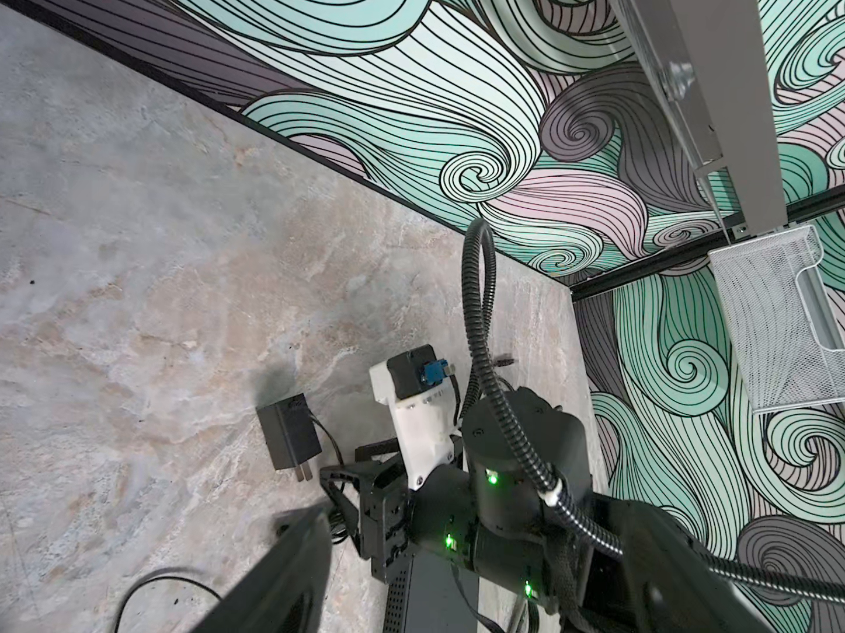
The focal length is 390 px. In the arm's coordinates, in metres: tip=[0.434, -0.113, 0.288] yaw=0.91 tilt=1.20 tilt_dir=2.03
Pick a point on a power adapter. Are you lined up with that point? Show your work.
Power adapter: pixel (284, 417)
Going straight down, the gripper lands at: (150, 540)
Gap right in the picture ≈ 0.055 m
Gap up in the picture ≈ 0.078 m
Picture right, in the arm's axes = (cos(yaw), sin(yaw)) = (cos(0.91), sin(0.91)) = (0.614, 0.790)
Picture up, in the arm's axes = (-sin(yaw), cos(yaw)) = (-0.790, 0.614)
Move = gap right × picture right + gap up × picture up = 0.055 × (0.614, 0.790) + 0.078 × (-0.790, 0.614) = (-0.028, 0.091) m
Target = tip + move = (0.434, -0.113) + (-0.028, 0.091) = (0.406, -0.022) m
Length of the move = √((-0.028)² + 0.091²) = 0.095 m
Lined up (within 0.02 m)? 0.095 ≥ 0.02, so no
